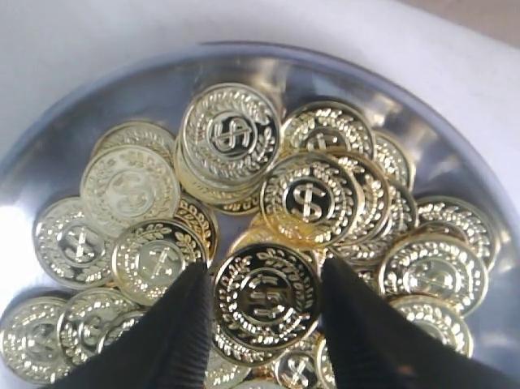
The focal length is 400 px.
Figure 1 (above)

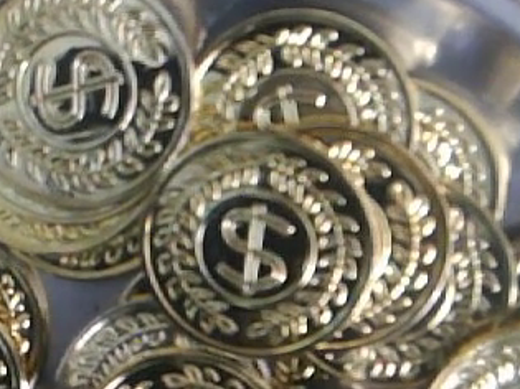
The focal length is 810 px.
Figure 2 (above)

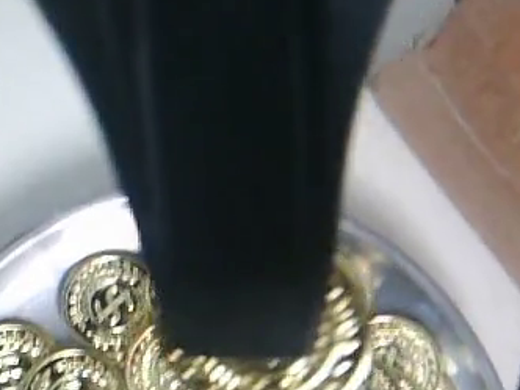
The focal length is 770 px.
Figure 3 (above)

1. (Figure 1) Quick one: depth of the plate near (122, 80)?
5.4 inches
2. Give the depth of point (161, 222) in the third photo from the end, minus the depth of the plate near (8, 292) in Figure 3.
-4.2 inches
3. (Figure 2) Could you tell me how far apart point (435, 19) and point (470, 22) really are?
0.2 inches
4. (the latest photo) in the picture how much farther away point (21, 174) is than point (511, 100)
2.0 inches
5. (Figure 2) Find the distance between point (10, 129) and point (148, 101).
0.8 inches
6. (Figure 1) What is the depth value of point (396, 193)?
5.4 inches
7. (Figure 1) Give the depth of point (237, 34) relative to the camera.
5.7 inches
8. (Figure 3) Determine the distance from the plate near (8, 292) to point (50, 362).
1.1 inches
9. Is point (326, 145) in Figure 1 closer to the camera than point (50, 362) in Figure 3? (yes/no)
yes
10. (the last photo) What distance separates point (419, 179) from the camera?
11.4 inches
